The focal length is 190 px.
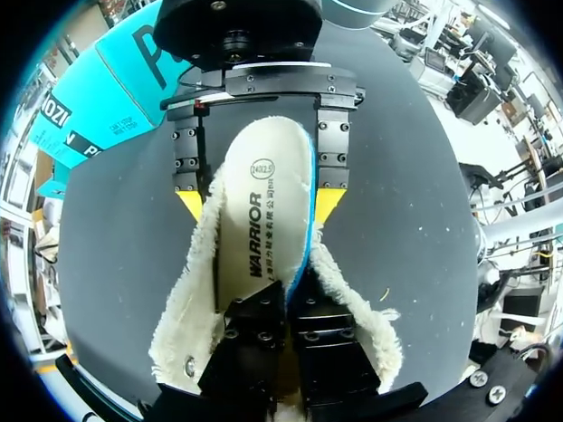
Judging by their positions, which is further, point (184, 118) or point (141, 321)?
point (141, 321)

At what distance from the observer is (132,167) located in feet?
0.587

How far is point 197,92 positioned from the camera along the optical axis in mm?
102

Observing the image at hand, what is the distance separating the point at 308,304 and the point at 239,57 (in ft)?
0.450

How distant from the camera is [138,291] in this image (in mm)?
143

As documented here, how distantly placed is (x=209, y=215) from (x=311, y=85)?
3.83 inches

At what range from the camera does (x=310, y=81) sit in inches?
3.69

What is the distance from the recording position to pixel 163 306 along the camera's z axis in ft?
0.457

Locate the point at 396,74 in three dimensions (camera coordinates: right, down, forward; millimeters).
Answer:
(188, -230, 215)

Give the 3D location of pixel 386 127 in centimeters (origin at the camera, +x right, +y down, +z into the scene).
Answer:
(12.0, -9.7, 18.1)

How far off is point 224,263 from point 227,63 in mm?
121

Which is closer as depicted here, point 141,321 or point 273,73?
point 273,73

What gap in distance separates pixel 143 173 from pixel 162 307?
5.77 inches

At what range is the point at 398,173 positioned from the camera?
0.544ft

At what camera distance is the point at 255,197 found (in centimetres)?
10.7

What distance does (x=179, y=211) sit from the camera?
162 mm

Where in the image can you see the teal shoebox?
(100, 92)

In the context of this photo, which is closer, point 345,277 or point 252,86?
point 252,86
